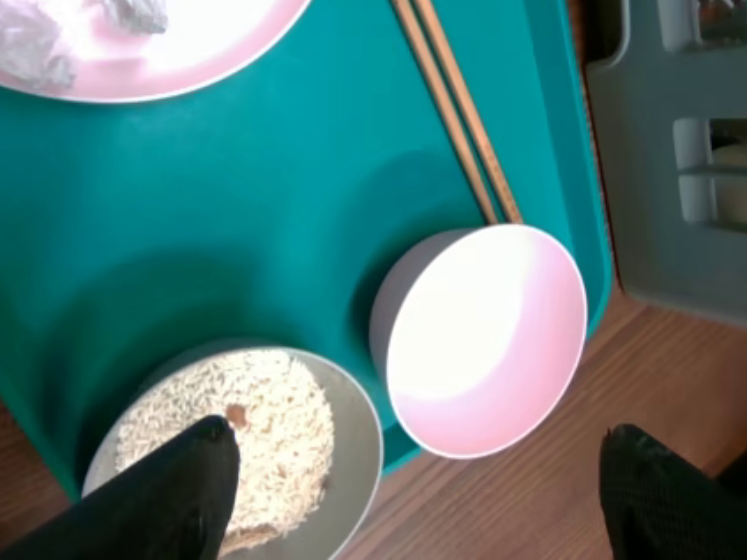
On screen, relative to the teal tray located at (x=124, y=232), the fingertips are lower.
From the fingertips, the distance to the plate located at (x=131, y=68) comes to 19.5 centimeters.
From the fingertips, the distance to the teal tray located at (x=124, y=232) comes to 19.3 centimeters.
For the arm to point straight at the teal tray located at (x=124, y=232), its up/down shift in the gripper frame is 2.8 centimeters down.
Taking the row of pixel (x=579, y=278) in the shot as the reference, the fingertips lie below it.
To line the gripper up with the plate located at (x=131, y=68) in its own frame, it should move 11.1 centimeters left and 3.7 centimeters up.
